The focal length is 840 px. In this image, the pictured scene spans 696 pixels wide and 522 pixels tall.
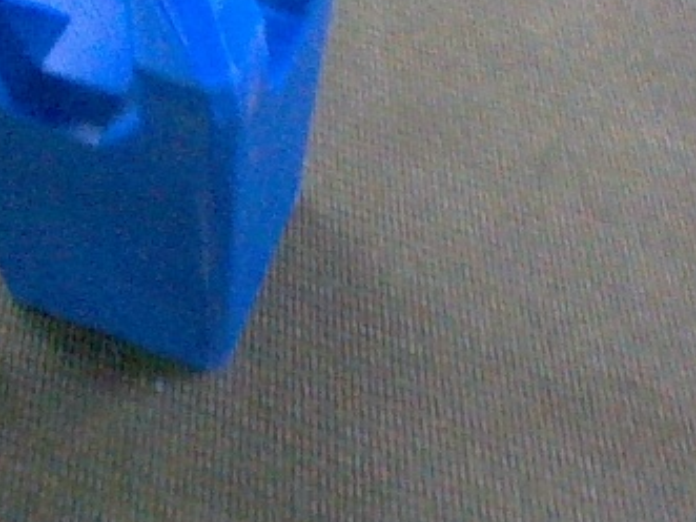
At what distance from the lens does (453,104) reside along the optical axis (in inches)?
7.50

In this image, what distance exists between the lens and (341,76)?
0.614ft

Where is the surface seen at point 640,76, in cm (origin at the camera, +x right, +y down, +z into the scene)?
(7.1, -4.5, 21.3)

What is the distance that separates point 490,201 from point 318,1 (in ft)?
0.271

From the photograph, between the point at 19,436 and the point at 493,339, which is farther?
the point at 493,339

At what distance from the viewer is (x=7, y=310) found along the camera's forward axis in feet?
0.481

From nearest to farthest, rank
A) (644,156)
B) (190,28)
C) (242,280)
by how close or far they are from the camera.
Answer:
(190,28)
(242,280)
(644,156)

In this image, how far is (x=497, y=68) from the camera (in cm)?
20.1

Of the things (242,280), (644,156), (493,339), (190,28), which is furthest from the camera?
(644,156)

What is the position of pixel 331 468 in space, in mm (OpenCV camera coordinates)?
(-3, 36, 145)

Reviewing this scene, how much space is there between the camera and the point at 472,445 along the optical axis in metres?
0.153

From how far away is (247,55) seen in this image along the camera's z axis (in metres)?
0.087

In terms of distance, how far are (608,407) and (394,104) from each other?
7.7 centimetres

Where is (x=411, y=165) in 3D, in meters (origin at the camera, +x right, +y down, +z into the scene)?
(0.013, -0.020, 0.178)

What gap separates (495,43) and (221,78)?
135mm

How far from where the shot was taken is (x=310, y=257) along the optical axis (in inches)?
6.38

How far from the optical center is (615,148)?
0.197 metres

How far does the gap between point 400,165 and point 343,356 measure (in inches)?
1.78

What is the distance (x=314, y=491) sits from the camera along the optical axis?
0.143m

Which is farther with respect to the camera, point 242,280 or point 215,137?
point 242,280

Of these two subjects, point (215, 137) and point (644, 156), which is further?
point (644, 156)

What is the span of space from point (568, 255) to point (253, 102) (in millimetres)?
103

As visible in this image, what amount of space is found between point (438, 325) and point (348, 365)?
2.0 cm
